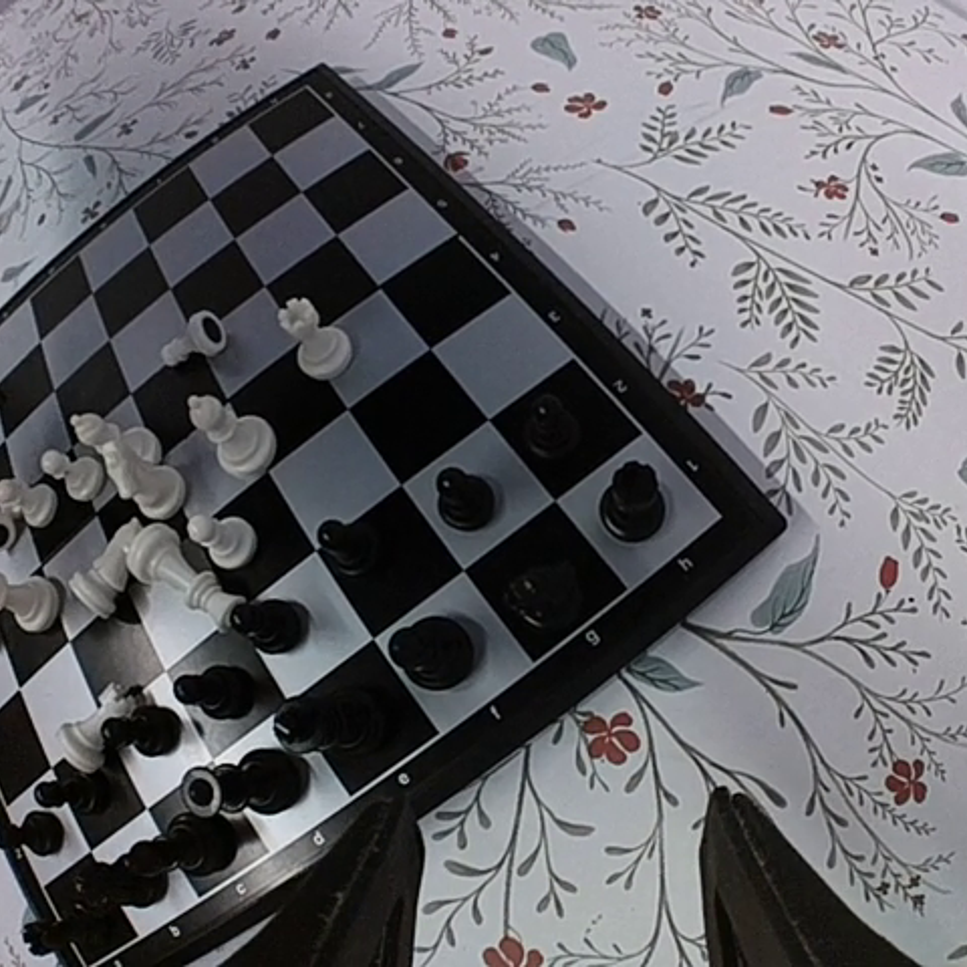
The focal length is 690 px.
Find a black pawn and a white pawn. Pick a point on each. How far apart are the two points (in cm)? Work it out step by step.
Black pawn: at (434, 653), depth ≈ 16.5 cm
White pawn: at (228, 538), depth ≈ 18.4 cm
Difference in the image plane ≈ 6.9 cm
Depth difference = 18.4 − 16.5 = 1.9 cm
Total distance = √(difference in the image plane² + depth difference²) = √(6.9² + 1.9²) = 7.2 cm
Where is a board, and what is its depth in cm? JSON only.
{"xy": [309, 200], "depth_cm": 23.6}
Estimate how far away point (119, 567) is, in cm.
18.5
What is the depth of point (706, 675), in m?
0.186
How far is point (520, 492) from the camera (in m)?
0.191
